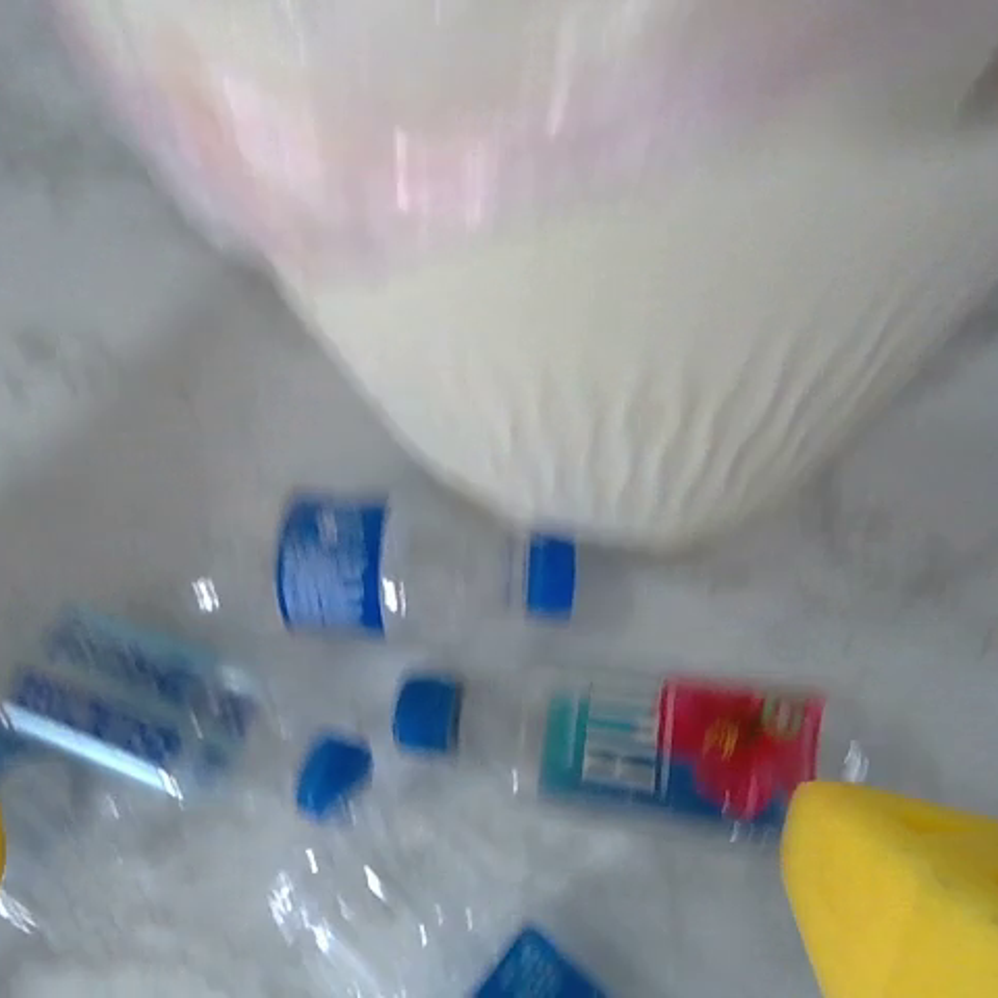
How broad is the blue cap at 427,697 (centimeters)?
About 2.3 cm
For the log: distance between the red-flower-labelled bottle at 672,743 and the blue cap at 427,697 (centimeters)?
About 8.7 cm
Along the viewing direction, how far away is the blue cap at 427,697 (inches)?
About 11.9 in
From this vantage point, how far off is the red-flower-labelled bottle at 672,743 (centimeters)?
About 26.8 cm
